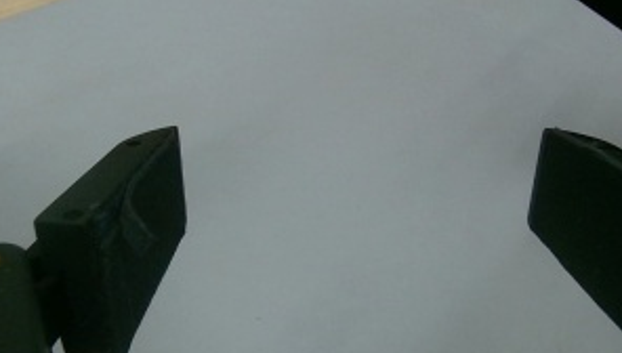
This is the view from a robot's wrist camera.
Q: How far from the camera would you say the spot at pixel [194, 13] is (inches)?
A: 13.4 inches
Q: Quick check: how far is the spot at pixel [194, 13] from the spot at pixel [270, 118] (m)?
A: 0.109 meters
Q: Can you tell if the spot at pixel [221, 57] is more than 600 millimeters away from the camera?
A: no
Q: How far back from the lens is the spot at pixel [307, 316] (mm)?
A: 254 millimeters
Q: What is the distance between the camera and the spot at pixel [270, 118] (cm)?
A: 31.1 centimeters
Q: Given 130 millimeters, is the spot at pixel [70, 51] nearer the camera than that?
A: no
